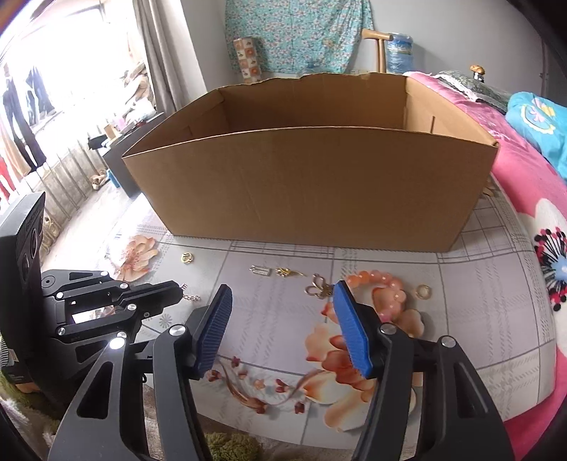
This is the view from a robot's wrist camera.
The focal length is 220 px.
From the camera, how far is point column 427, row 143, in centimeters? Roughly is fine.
Around 9 cm.
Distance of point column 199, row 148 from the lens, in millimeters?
Around 132 mm.
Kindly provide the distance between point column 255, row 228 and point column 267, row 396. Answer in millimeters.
Around 140 mm.
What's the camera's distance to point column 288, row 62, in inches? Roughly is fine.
Around 62 in.
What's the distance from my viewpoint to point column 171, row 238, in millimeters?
Around 241 mm.
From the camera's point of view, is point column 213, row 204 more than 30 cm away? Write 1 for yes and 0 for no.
0
